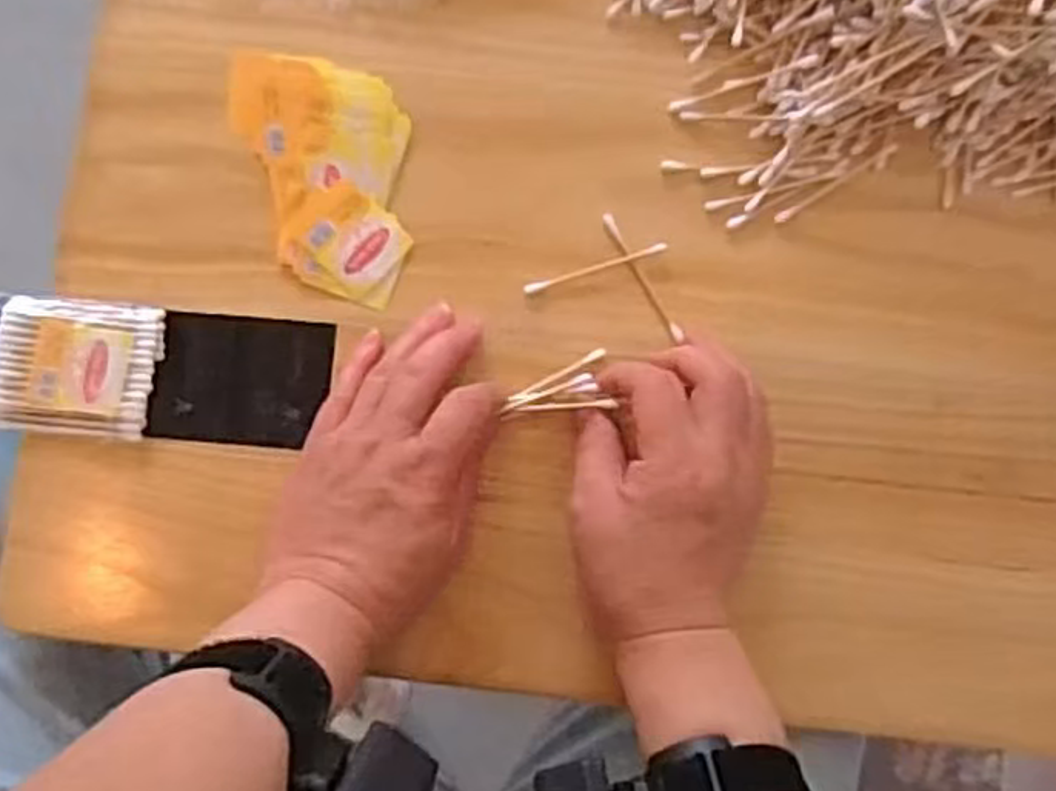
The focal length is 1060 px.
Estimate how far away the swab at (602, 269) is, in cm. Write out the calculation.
Edges: (522, 294), (667, 245)
True size ≈ 7.6 cm
Size in the image = sqrt((667 - 522)^2 + (294 - 245)^2) = 153 px
Depth = focal length * true size / size in the image = 1060 * 7.6 / 153 = 52.7 cm
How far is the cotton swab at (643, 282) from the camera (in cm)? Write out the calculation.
Edges: (606, 212), (686, 342)
True size ≈ 7.5 cm
Size in the image = sqrt((686 - 606)^2 + (342 - 212)^2) = 153 px
Depth = focal length * true size / size in the image = 1060 * 7.5 / 153 = 52.0 cm
